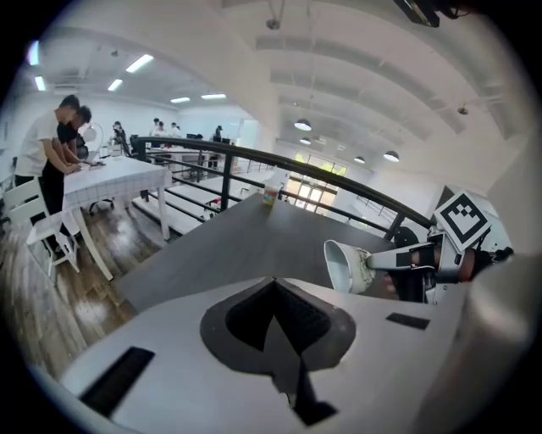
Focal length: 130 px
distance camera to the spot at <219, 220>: 18.4 inches
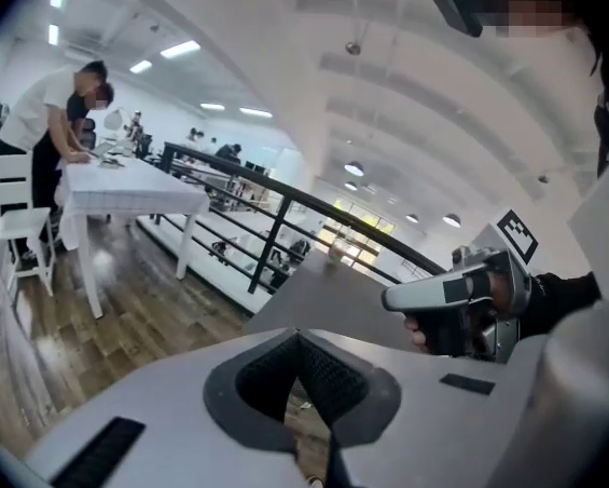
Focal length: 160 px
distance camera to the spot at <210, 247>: 53.1 inches
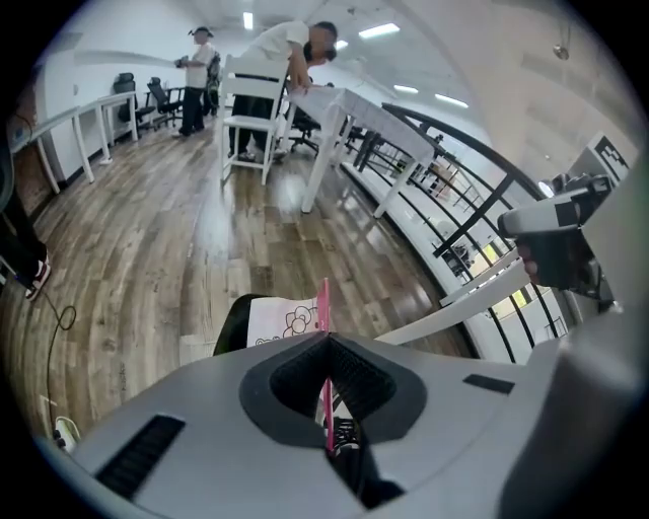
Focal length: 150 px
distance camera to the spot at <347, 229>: 42.8 inches
